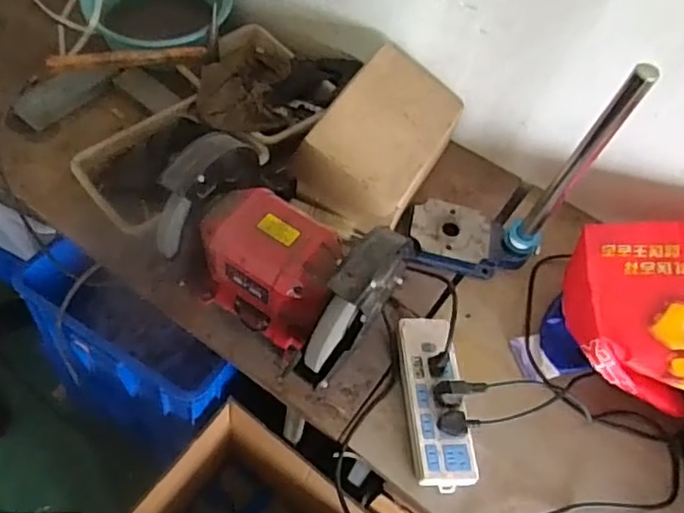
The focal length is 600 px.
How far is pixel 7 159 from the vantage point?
3.428 ft

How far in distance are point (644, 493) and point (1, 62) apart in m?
1.413

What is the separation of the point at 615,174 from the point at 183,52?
81.1 centimetres

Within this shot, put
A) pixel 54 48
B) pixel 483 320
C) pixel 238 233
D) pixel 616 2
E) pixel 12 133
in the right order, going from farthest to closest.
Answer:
1. pixel 54 48
2. pixel 12 133
3. pixel 483 320
4. pixel 616 2
5. pixel 238 233

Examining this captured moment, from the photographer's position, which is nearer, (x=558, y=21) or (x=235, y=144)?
(x=235, y=144)

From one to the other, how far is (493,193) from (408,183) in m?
0.228

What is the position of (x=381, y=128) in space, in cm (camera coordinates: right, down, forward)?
(6.3, -21.5, 100.9)

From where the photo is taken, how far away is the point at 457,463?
82.8cm

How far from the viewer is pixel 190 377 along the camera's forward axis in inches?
45.29

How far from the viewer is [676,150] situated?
962 millimetres

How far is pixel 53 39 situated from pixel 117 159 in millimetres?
459

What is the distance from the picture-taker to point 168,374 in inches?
45.76

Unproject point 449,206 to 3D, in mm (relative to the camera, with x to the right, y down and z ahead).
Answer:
(185, -88, 1070)

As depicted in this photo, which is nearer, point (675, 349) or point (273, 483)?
point (675, 349)

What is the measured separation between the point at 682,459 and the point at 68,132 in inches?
45.79

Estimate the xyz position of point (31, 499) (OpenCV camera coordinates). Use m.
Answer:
(-0.784, 0.615, 1.430)

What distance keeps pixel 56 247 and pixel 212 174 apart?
0.432 meters

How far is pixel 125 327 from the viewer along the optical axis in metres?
1.167

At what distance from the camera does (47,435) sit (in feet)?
4.927

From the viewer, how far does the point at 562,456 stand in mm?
870

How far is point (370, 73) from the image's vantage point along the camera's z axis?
3.475 ft

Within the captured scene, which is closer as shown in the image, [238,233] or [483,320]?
[238,233]

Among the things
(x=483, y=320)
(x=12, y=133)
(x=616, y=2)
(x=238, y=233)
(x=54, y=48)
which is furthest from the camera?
(x=54, y=48)
